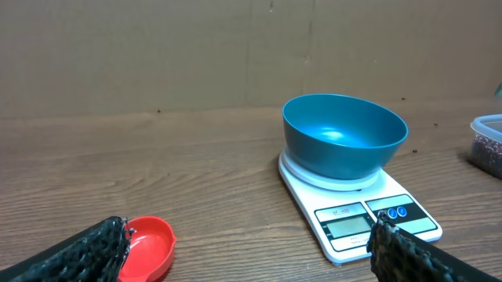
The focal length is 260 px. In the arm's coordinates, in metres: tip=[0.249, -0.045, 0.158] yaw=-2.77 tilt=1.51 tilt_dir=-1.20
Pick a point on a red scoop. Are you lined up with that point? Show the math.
Red scoop: at (149, 262)
Where the gripper would land if it went straight down: below the image
Offset right in the image ≈ -0.095 m
Offset up in the image ≈ 0.096 m
Image right, in the arm's axes = (cos(yaw), sin(yaw)) = (cos(-2.77), sin(-2.77)) = (-0.932, -0.363)
Image up, in the arm's axes = (-sin(yaw), cos(yaw)) = (0.363, -0.932)
Move = offset right · image right + offset up · image up = -0.095 · (-0.932, -0.363) + 0.096 · (0.363, -0.932) = (0.123, -0.055) m
Goal = tip + move = (0.249, -0.045) + (0.123, -0.055) = (0.372, -0.100) m
Distance to move = √(0.123² + (-0.055)²) = 0.135 m
Lined up (within 0.02 m)? 0.135 ≥ 0.02, so no
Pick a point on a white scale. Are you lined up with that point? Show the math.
White scale: at (340, 204)
Where the gripper would land if it went straight down: below the image
Offset right in the image ≈ 0.118 m
Offset up in the image ≈ 0.173 m
Image right, in the arm's axes = (cos(yaw), sin(yaw)) = (cos(-2.77), sin(-2.77)) = (-0.932, -0.363)
Image up, in the arm's axes = (-sin(yaw), cos(yaw)) = (0.363, -0.932)
Move = offset right · image right + offset up · image up = 0.118 · (-0.932, -0.363) + 0.173 · (0.363, -0.932) = (-0.047, -0.204) m
Goal = tip + move = (0.249, -0.045) + (-0.047, -0.204) = (0.202, -0.249) m
Distance to move = √((-0.047)² + (-0.204)²) = 0.209 m
Lined up (within 0.02 m)? 0.209 ≥ 0.02, so no
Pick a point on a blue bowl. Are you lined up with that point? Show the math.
Blue bowl: at (346, 133)
Where the gripper would land if it went straight down: below the image
Offset right in the image ≈ 0.160 m
Offset up in the image ≈ 0.308 m
Image right, in the arm's axes = (cos(yaw), sin(yaw)) = (cos(-2.77), sin(-2.77)) = (-0.932, -0.363)
Image up, in the arm's axes = (-sin(yaw), cos(yaw)) = (0.363, -0.932)
Move = offset right · image right + offset up · image up = 0.160 · (-0.932, -0.363) + 0.308 · (0.363, -0.932) = (-0.037, -0.345) m
Goal = tip + move = (0.249, -0.045) + (-0.037, -0.345) = (0.212, -0.390) m
Distance to move = √((-0.037)² + (-0.345)²) = 0.347 m
Lined up (within 0.02 m)? 0.347 ≥ 0.02, so no
